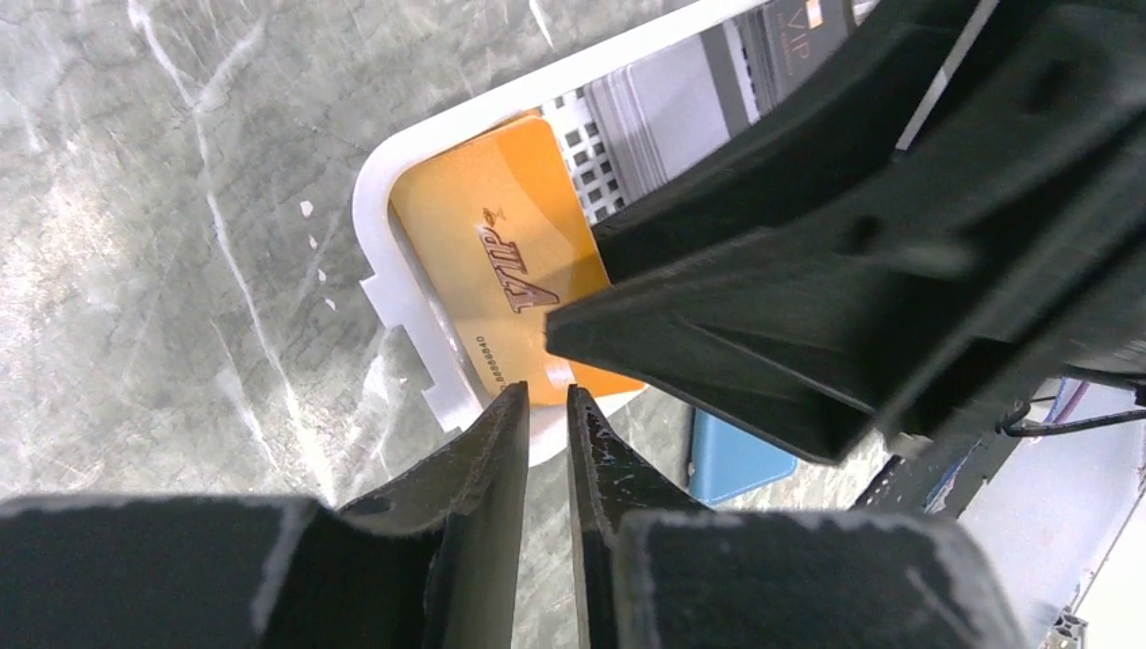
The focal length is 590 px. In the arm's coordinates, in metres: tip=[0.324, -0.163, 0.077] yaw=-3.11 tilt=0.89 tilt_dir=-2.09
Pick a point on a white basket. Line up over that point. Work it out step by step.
White basket: at (399, 291)
Spot straight below the gripper: (486, 367)
Gap right in the picture ≈ -0.030 m
Gap up in the picture ≈ 0.026 m
Picture right, in the arm's axes = (cos(yaw), sin(yaw)) = (cos(-3.11), sin(-3.11)) = (-1.000, -0.032)
Picture up, in the arm's axes = (-sin(yaw), cos(yaw)) = (0.032, -1.000)
Move = gap right × picture right + gap up × picture up = -0.030 × (-1.000, -0.032) + 0.026 × (0.032, -1.000) = (0.031, -0.025) m
Target = tip + move = (0.324, -0.163) + (0.031, -0.025) = (0.355, -0.188) m
Length of the move = √(0.031² + (-0.025)²) = 0.040 m
Already lined up (within 0.02 m)? 0.040 ≥ 0.02, so no
